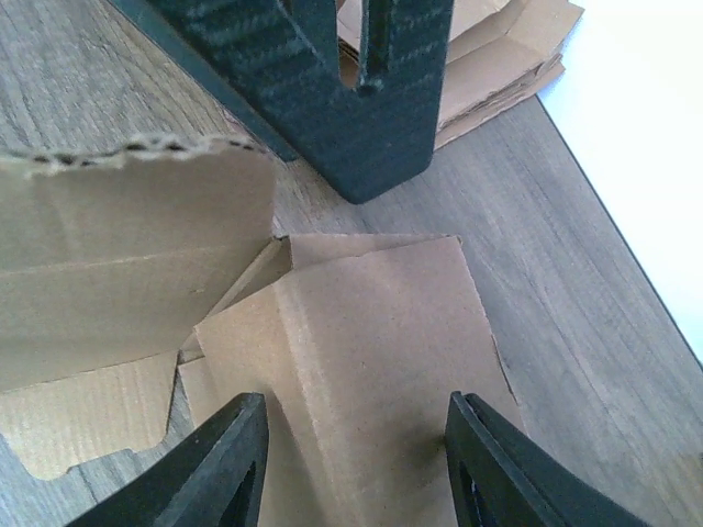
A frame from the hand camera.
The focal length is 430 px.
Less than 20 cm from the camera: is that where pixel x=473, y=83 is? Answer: no
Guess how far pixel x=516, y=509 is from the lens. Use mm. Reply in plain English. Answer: Pixel x=516, y=509 lies at roughly 63 mm from the camera.
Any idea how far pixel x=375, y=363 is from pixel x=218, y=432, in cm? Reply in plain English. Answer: The direct distance between pixel x=375, y=363 and pixel x=218, y=432 works out to 4 cm.
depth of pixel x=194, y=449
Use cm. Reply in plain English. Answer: Looking through the camera, pixel x=194, y=449 is about 7 cm away.
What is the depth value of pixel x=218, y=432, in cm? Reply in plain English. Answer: Seen from the camera, pixel x=218, y=432 lies at a depth of 7 cm.
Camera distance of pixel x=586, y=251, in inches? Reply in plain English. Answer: From the lens, pixel x=586, y=251 is about 17 in away.
